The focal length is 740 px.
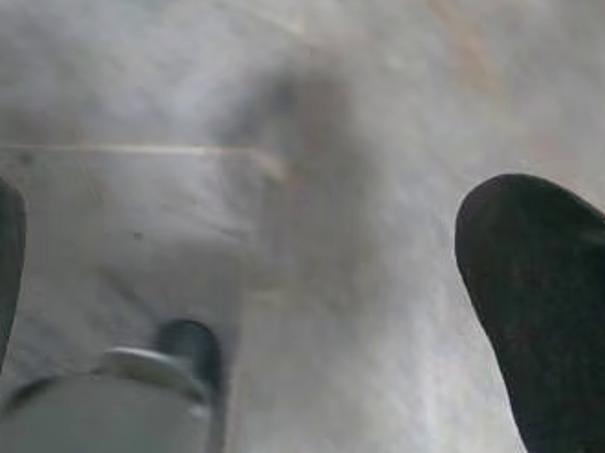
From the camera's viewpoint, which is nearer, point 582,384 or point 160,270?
point 582,384

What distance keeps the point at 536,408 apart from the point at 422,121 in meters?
0.606

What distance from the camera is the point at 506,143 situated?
0.685 m

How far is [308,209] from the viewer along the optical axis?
65.9cm

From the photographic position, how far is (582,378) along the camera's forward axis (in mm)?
78

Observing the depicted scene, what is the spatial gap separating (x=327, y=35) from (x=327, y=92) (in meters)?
0.053

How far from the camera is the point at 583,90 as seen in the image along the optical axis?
695mm

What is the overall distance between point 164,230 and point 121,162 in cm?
7.1

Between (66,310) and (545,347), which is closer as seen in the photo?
(545,347)

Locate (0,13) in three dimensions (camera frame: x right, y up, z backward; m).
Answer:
(-0.275, 0.194, -0.638)

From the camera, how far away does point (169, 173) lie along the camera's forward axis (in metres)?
0.644

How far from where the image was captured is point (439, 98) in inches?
26.79

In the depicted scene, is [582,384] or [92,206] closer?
[582,384]

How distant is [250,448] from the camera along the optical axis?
639 millimetres

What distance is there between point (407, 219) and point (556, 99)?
0.172 m

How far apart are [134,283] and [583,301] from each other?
1.910ft

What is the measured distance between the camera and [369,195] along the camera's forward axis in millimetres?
667

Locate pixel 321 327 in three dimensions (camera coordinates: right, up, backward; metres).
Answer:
(0.014, -0.085, -0.653)

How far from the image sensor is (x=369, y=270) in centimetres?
66.2

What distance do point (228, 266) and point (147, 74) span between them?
186mm

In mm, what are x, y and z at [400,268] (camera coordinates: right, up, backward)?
(82, -35, -666)
